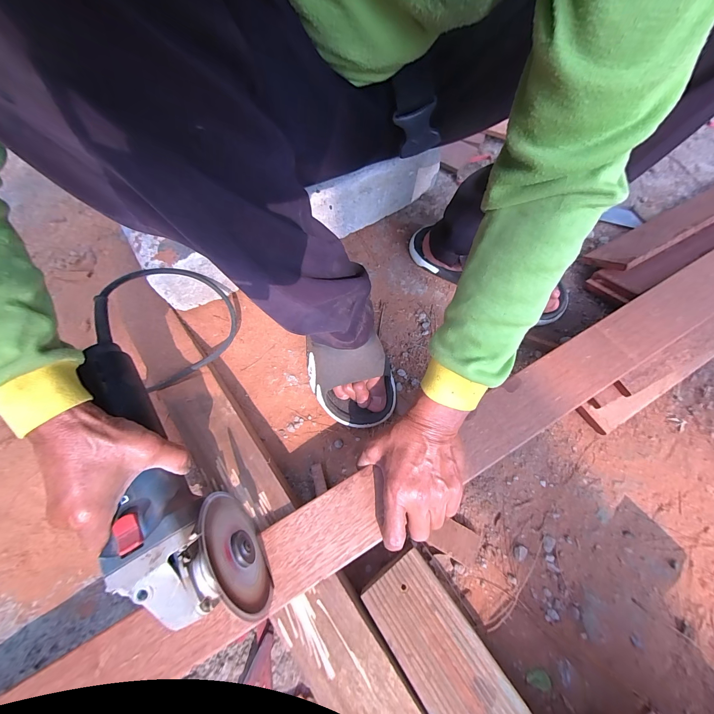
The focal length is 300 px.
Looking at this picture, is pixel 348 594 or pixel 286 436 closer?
pixel 348 594

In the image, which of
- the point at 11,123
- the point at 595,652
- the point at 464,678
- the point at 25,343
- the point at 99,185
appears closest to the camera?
the point at 11,123

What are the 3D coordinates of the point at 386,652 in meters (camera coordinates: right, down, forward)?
(0.026, 0.261, 0.268)

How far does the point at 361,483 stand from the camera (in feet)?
1.036

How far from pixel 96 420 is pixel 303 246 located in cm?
20.9

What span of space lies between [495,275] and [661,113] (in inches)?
4.36

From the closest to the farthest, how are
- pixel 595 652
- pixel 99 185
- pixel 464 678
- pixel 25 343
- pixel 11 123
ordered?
pixel 11 123, pixel 99 185, pixel 25 343, pixel 464 678, pixel 595 652

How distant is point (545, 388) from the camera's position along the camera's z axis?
0.347m

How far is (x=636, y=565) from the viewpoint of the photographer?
1.053ft

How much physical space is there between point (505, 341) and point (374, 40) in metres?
0.244

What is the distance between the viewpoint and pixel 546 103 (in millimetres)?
167

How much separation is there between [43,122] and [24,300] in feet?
0.576

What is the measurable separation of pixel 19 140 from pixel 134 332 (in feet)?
1.145

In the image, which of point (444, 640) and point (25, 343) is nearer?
point (25, 343)

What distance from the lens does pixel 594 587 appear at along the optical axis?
12.30 inches

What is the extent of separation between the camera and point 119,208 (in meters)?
0.169

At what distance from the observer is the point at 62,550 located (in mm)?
348

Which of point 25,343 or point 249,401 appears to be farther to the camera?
point 249,401

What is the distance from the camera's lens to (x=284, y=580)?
0.283m

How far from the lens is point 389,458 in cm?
29.6

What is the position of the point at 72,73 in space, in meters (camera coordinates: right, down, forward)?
(-0.098, -0.098, 0.105)

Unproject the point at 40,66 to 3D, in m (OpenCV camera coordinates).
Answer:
(-0.103, -0.095, 0.099)

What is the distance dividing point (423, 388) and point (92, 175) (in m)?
0.266
